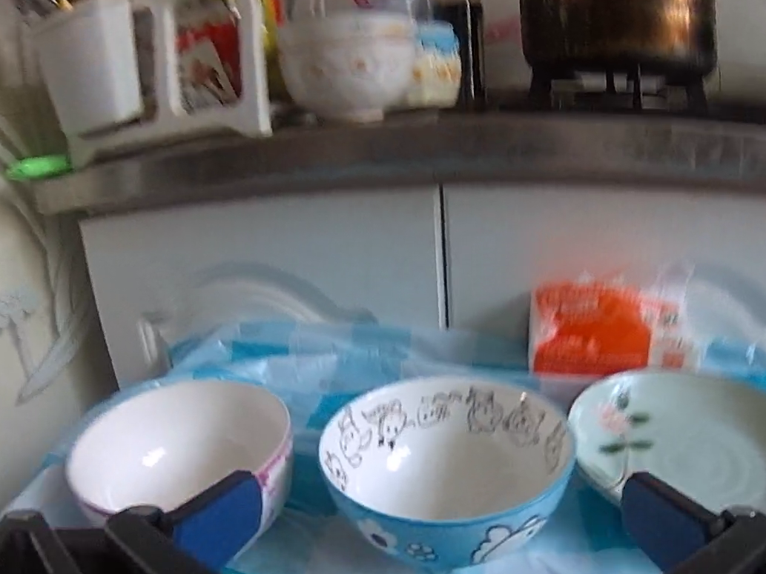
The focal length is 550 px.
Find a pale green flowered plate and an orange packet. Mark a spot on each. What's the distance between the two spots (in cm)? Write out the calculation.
Pale green flowered plate: at (700, 446), depth ≈ 33.0 cm
Orange packet: at (603, 332), depth ≈ 38.1 cm
Gap in the image plane ≈ 9.3 cm
Depth gap = 38.1 - 33.0 = 5.1 cm
Distance = sqrt(gap in the image plane^2 + depth gap^2) = sqrt(9.3^2 + 5.1^2) = 10.6 cm
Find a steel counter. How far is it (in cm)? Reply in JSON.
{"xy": [522, 154], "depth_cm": 39.6}
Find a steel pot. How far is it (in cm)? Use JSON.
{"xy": [618, 6], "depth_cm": 48.4}
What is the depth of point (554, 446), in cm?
26.3
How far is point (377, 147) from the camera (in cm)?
40.6
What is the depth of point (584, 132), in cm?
38.0
